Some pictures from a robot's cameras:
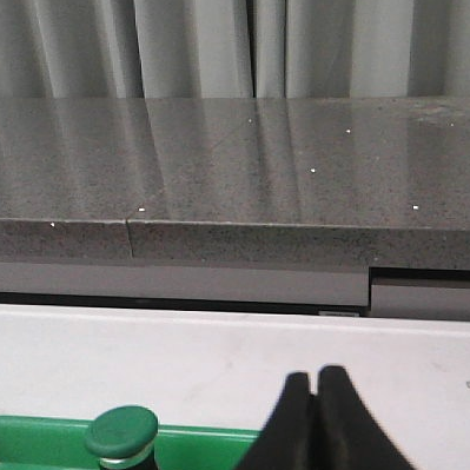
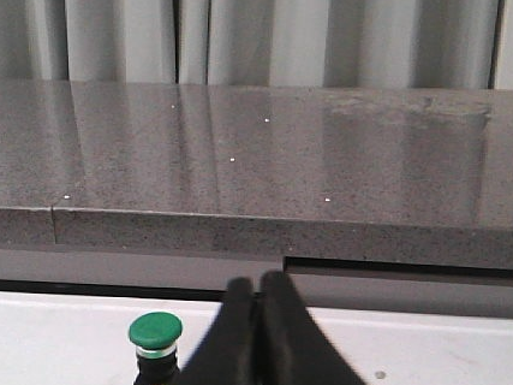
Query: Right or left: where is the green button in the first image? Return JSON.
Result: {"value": "left"}
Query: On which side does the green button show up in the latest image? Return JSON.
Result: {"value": "left"}
